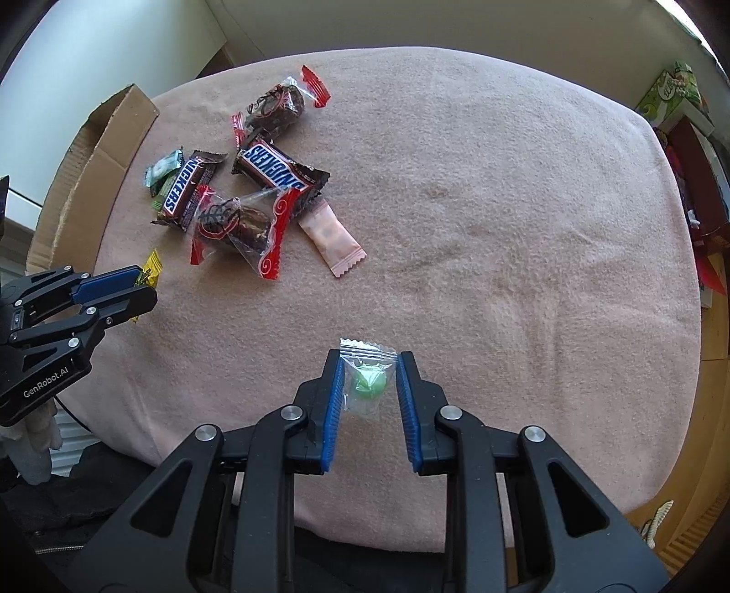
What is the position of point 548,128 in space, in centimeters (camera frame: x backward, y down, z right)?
(-16.4, -12.8, 14.6)

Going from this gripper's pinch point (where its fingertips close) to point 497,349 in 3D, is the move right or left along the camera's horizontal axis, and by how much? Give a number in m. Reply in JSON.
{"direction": "right", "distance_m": 0.070}

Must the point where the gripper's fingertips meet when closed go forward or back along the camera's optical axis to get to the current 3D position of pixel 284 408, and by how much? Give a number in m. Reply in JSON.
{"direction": "back", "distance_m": 0.051}

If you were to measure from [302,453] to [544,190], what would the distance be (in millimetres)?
198

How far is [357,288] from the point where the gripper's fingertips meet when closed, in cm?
4.6

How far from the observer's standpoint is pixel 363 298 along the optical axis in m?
0.155

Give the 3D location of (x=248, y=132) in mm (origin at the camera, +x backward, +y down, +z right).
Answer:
(-184, -124, -94)

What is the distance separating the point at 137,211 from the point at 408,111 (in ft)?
0.859

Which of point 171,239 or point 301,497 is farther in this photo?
point 171,239

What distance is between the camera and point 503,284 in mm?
146

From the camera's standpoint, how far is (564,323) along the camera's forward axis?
135mm

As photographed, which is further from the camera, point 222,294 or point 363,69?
point 363,69

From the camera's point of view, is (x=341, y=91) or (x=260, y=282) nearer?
(x=260, y=282)

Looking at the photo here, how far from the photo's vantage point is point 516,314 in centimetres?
14.1

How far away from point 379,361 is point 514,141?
179 mm

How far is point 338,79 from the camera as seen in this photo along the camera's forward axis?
0.198 metres

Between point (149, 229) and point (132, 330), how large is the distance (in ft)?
0.294

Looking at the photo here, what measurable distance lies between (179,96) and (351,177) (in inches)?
11.41

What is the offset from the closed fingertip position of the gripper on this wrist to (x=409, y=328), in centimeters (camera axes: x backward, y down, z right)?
(-1.8, -1.5, 2.2)

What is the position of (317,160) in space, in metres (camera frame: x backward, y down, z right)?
(-0.180, -0.089, -0.034)

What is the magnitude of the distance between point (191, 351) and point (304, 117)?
0.639 feet

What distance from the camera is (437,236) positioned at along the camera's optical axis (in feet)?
0.514

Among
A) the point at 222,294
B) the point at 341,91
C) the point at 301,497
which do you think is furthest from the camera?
the point at 341,91

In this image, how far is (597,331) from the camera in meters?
0.130

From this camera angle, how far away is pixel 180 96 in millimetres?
232

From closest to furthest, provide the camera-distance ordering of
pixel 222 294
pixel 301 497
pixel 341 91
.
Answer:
pixel 301 497 < pixel 222 294 < pixel 341 91

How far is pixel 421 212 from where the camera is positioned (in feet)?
0.529
